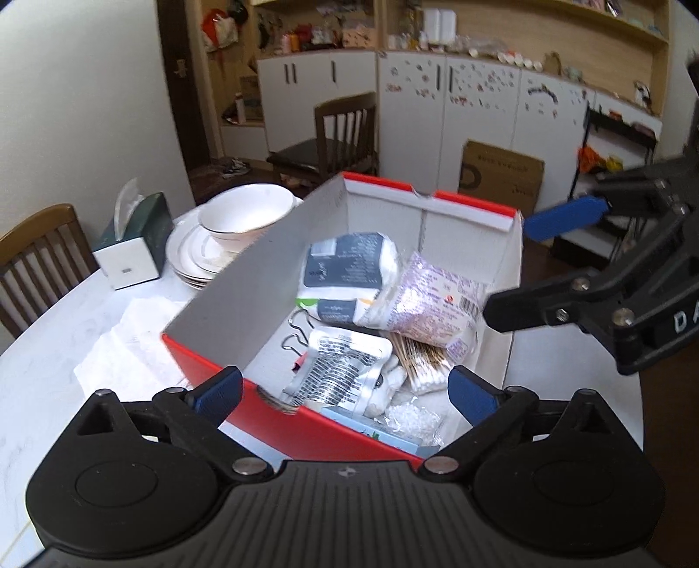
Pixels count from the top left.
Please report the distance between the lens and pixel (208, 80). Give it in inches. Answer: 89.6 inches, roughly.
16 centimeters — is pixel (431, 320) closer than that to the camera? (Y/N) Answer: N
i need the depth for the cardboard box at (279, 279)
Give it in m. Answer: The depth is 0.320 meters.
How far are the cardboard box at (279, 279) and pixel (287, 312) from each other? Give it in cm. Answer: 4.3 centimeters or so.
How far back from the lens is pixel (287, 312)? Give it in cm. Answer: Roughly 34.7 centimeters from the viewpoint.
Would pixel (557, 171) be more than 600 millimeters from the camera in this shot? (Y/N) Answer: Y
